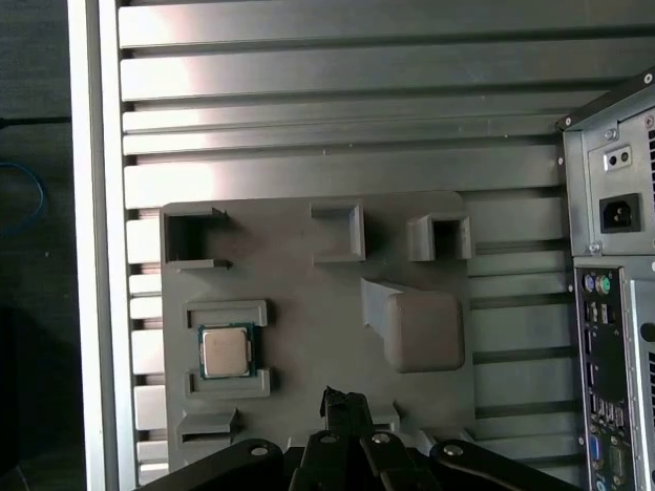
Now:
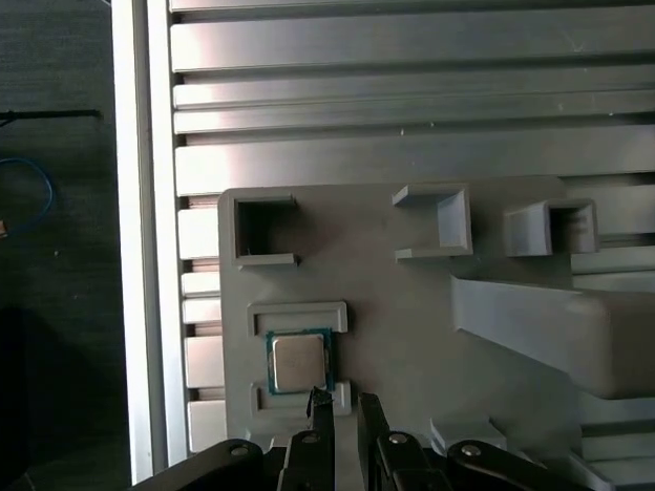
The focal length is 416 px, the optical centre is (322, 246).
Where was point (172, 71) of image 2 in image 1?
[122, 100]
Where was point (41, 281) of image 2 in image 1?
[32, 282]
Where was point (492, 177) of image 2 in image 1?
[400, 192]
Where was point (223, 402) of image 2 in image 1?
[163, 386]
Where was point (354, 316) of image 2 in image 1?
[276, 312]
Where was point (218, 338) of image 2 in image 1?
[160, 331]
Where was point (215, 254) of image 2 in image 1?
[158, 259]
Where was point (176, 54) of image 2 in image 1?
[126, 85]
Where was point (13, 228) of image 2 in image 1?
[5, 230]
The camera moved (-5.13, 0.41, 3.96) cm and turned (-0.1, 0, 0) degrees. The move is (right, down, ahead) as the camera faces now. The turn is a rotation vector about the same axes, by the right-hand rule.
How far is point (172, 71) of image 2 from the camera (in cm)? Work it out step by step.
Same point in image 1: (122, 100)
Lens distortion: small
With the camera's turn undone = (122, 100) rotated by (0.1, 0, 0) degrees = (122, 99)
Shift in x = 122 − 172 = -50 px
Pixels from centre = 122 − 322 = -200 px
Depth = (focal length × move right − pixels from centre × move ahead) / shift = (416 × (-5.13) − (-200) × 3.96) / (-50) = (-2134.08 − (-792)) / (-50) = -1342.08 / (-50) = 26.8 cm
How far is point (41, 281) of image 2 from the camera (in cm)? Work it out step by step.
Same point in image 1: (32, 282)
Lens distortion: small
With the camera's turn undone = (32, 282) rotated by (0.1, 0, 0) degrees = (32, 281)
Shift in x = 32 − 41 = -9 px, too small to triangulate
Depth by eye ≈ 109.7 cm
